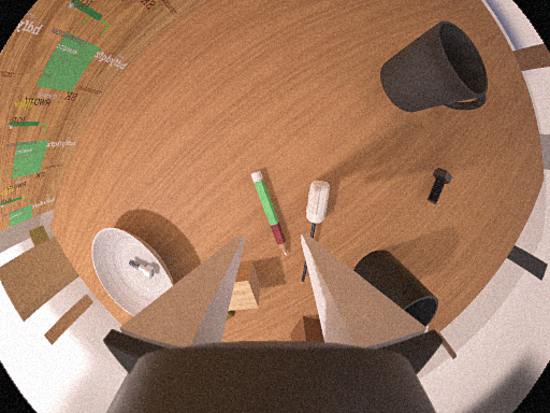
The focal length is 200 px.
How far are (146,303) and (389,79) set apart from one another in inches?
17.71

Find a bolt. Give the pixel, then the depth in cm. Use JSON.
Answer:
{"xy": [147, 270], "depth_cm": 21.8}

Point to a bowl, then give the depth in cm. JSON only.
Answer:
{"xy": [124, 276], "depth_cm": 23.6}

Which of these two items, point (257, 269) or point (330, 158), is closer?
point (330, 158)

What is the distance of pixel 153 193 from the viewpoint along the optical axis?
0.696ft

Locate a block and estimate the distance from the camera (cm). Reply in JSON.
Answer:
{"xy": [245, 288], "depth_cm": 19.6}

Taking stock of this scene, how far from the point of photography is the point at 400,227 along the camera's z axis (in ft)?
0.726

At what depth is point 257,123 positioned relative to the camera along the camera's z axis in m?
0.193

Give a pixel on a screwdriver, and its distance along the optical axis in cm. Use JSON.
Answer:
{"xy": [316, 208], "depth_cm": 19.4}

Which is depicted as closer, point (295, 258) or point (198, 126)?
point (198, 126)

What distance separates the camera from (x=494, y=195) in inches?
8.14

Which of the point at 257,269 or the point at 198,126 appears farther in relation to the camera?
the point at 257,269

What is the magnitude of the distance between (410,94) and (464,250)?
0.300 m

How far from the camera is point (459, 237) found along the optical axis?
22.7 cm

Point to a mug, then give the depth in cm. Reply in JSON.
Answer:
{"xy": [397, 284], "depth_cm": 15.9}

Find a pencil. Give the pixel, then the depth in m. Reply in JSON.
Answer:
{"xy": [269, 210], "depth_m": 0.206}

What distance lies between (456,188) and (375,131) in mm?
171

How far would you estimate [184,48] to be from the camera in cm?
16.7

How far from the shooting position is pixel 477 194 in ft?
0.681

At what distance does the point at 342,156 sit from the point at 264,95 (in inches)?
4.21

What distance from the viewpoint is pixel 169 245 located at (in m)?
0.230

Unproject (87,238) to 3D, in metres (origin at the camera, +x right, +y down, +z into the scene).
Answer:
(-0.335, 0.057, 0.232)

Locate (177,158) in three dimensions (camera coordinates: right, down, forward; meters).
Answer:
(-0.112, -0.055, 0.202)
